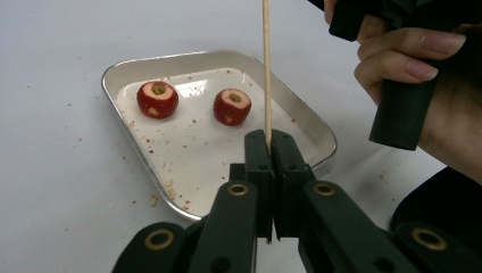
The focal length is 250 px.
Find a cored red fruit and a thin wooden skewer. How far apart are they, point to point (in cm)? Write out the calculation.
Cored red fruit: at (158, 98), depth ≈ 17.5 cm
Thin wooden skewer: at (268, 134), depth ≈ 9.4 cm
Difference in the image plane ≈ 7.4 cm
Depth difference = 17.5 − 9.4 = 8.1 cm
Total distance = √(difference in the image plane² + depth difference²) = √(7.4² + 8.1²) = 11.0 cm
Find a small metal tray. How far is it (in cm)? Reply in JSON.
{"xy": [188, 146], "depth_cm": 17.6}
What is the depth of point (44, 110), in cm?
16.6
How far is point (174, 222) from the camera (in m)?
0.140
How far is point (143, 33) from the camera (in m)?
0.266
